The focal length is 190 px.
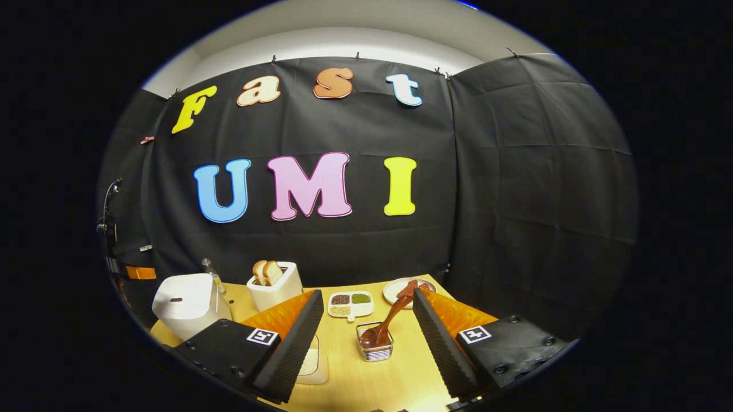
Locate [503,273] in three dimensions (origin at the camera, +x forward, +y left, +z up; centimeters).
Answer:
(70.7, -70.2, -36.8)

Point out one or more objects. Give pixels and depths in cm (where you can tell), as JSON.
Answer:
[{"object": "wooden spoon", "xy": [389, 320], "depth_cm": 35.0}, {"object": "chopstick holder", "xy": [375, 349], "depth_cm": 29.6}, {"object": "pale wooden table", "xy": [366, 383]}, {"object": "white toaster", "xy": [276, 292], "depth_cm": 44.1}]

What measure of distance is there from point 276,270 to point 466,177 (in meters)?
1.05

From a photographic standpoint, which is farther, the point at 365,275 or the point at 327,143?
the point at 365,275

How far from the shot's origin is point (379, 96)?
800 mm

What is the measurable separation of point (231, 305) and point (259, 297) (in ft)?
0.81

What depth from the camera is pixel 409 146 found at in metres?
0.87

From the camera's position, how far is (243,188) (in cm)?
66.8

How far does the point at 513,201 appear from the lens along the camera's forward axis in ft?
2.26

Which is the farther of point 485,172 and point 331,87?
point 485,172

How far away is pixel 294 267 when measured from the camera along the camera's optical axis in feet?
1.96

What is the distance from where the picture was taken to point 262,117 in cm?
64.8

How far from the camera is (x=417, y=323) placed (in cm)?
45.5

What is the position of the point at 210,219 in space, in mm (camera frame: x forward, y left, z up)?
(621, 737, -46)

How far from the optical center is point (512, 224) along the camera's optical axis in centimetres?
69.3

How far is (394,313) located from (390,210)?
0.58 m

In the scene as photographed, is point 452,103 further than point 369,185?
Yes

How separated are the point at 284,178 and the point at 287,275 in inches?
17.83
